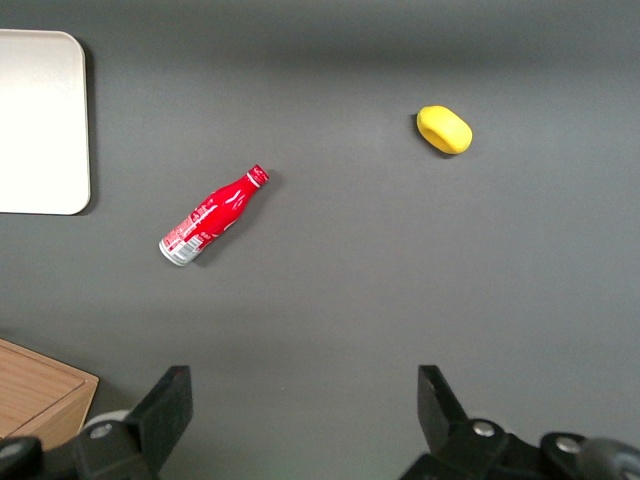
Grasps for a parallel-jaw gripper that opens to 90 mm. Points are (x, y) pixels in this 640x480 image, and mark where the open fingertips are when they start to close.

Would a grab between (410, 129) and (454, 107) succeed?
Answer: Yes

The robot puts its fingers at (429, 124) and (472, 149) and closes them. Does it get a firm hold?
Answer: No

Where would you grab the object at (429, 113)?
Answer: [[428, 149], [455, 111]]

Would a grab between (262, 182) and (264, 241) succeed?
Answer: No

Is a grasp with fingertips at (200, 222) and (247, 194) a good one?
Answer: No

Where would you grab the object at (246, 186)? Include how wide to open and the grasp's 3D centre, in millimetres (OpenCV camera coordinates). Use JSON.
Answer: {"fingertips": [[201, 196], [234, 232]], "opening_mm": 72, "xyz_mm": [-157, -39, 568]}

